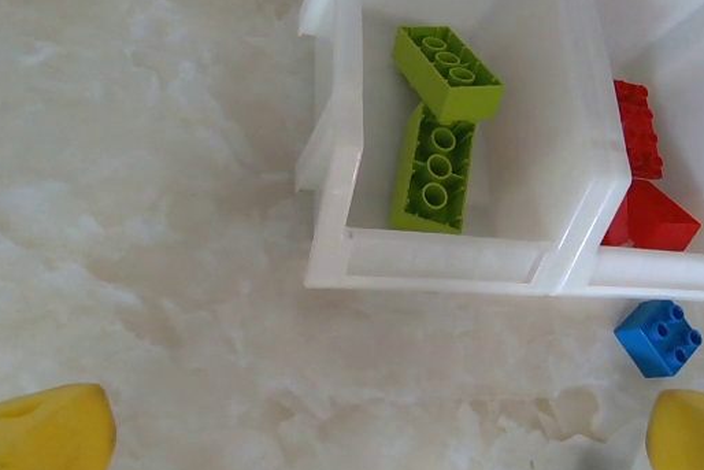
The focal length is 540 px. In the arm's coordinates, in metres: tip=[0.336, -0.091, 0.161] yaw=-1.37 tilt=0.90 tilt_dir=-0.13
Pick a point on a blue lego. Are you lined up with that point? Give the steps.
Blue lego: pixel (656, 336)
Spot straight below the gripper: (243, 423)
Offset right in the picture: about 0.205 m
Offset up in the picture: about 0.044 m
Picture right, in the arm's axes = (cos(yaw), sin(yaw)) = (cos(-1.37), sin(-1.37)) = (0.199, -0.980)
Picture up, in the arm's axes = (-sin(yaw), cos(yaw)) = (0.980, 0.199)
Move = offset right * picture right + offset up * picture up = 0.205 * (0.199, -0.980) + 0.044 * (0.980, 0.199) = (0.084, -0.192) m
New position = tip + move = (0.336, -0.091) + (0.084, -0.192) = (0.420, -0.283) m
Length of the move = sqrt(0.084^2 + (-0.192)^2) = 0.210 m
Lined up (within 0.02 m)? 0.210 >= 0.02, so no
